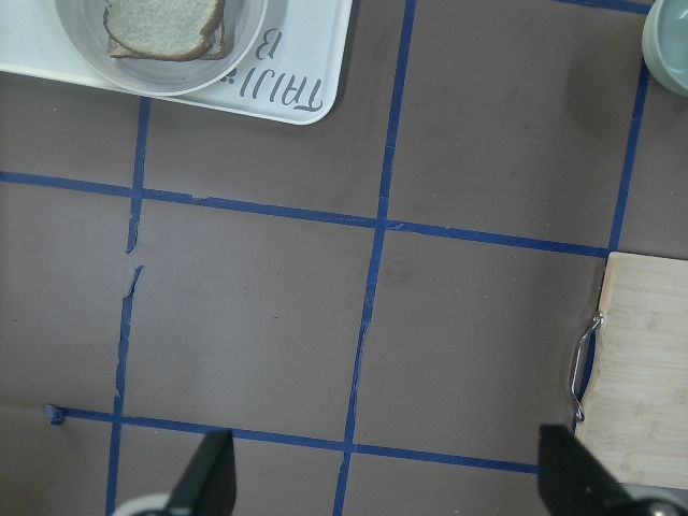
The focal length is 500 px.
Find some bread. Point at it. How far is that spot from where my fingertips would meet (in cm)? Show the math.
Where the fingertips would meet: at (382, 438), depth ≈ 16.0 cm
Bread: at (146, 29), depth ≈ 44.1 cm
Forward = object depth − fingertip depth = 44.1 − 16.0 = 28.1 cm
Right of the fingertips ≈ -18.8 cm
Down from the fingertips ≈ -26.0 cm
Total distance = √(forward² + right² + down²) = √(28.1² + (-18.8)² + (-26.0)²) = 42.7 cm
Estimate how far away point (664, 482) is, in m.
0.52
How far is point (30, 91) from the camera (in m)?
0.48
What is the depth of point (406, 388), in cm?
52.1
